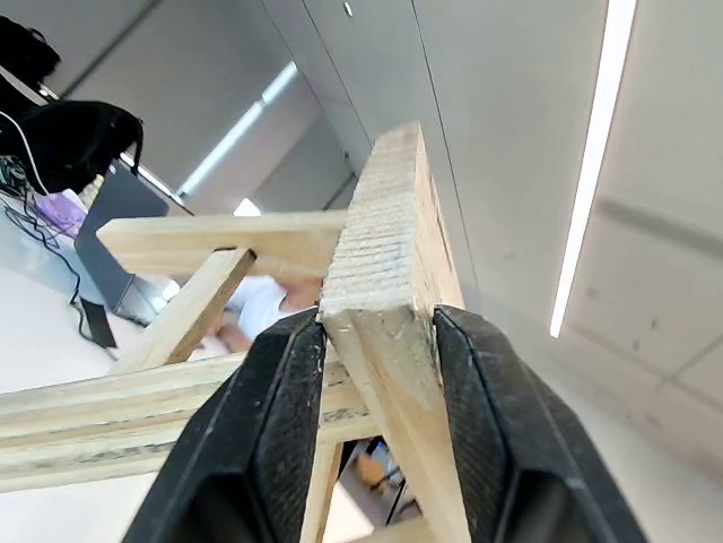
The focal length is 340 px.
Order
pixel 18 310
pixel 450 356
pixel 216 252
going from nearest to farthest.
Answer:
pixel 450 356 < pixel 216 252 < pixel 18 310

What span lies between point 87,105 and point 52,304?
827 millimetres

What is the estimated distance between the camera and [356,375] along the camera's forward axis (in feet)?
0.34

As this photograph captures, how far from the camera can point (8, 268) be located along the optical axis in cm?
53.7

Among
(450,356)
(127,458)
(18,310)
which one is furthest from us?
(18,310)

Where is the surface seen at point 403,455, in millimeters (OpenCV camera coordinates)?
(11, 56, 121)

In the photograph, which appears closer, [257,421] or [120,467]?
[257,421]

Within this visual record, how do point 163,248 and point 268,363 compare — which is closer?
point 268,363

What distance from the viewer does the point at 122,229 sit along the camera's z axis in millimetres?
199

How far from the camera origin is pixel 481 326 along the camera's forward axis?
8.1cm

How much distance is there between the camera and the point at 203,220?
0.646 feet

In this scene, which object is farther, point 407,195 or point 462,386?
point 407,195

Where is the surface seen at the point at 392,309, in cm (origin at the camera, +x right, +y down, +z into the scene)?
(0.5, 0.4, 8.9)

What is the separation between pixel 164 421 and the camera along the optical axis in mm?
117

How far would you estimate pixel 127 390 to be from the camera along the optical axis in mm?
122

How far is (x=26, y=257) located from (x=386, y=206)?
2.633 ft

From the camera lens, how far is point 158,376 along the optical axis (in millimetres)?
124

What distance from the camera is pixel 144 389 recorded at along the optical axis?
12.1 cm

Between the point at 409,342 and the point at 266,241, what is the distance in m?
0.13

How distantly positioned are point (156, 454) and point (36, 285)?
2.150 ft

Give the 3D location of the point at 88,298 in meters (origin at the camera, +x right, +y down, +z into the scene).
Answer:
(-0.545, 0.007, 0.657)

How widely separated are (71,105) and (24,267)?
725mm

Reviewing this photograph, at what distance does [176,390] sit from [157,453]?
2.0 cm
